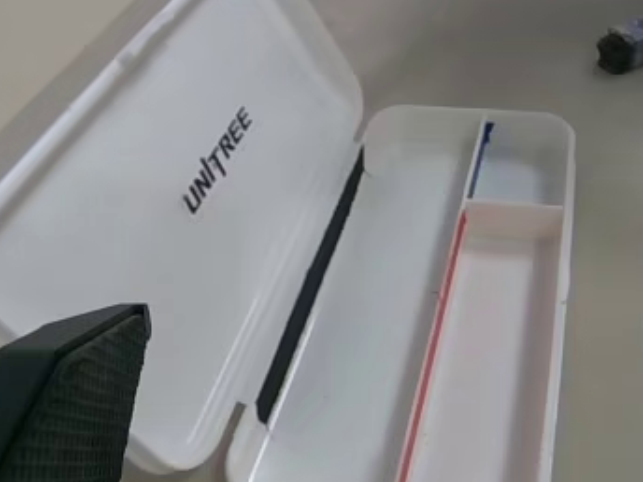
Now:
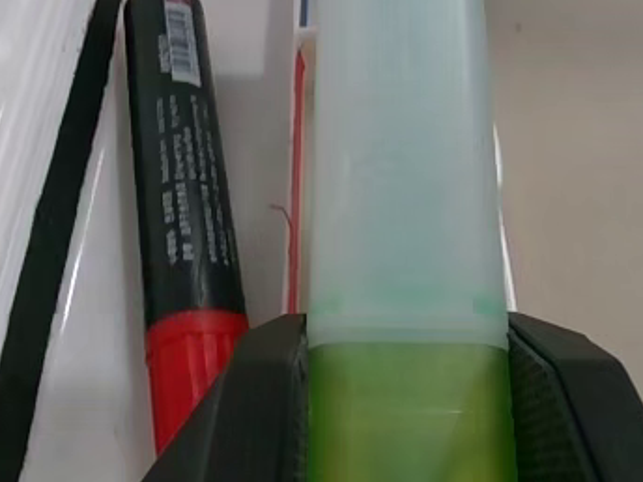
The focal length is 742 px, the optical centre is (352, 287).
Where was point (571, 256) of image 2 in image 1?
[611, 385]
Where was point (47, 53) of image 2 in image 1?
[324, 193]
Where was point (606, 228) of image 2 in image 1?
out of view
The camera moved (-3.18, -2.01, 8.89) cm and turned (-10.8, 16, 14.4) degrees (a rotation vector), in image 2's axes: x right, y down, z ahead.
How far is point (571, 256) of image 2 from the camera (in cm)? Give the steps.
Same point in image 1: (611, 385)
Lens distortion: small
Corrected for the turn = (611, 385) rotated by (10.8, -16, -14.4) degrees = (393, 205)
Parallax in x = 393 - 571 = -178 px
Pixels from centre = 393 - 352 = 41 px
Depth = (focal length × move right - pixels from centre × move ahead) / parallax = (742 × (-3.18) - 41 × 8.89) / (-178) = (-2359.56 - 364.49) / (-178) = -2724.05 / (-178) = 15.3 cm
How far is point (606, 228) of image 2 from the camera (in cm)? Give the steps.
Same point in image 1: out of view, so can't triangulate
Depth ≈ 15.9 cm
